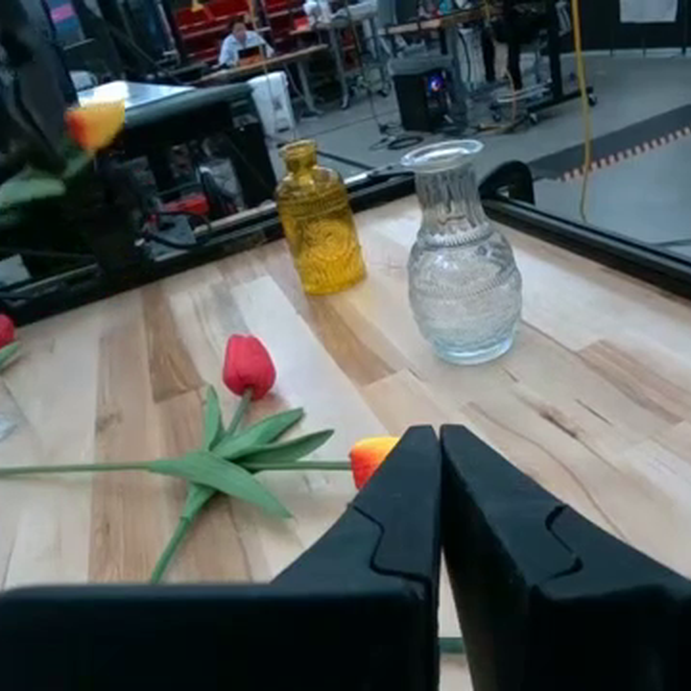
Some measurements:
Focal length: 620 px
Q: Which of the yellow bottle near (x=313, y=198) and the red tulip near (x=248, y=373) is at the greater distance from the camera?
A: The yellow bottle
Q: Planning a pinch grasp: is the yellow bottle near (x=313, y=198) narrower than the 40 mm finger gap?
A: Nope
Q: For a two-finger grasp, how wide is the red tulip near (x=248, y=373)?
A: ~3.2 cm
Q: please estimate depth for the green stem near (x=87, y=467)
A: ~39.1 cm
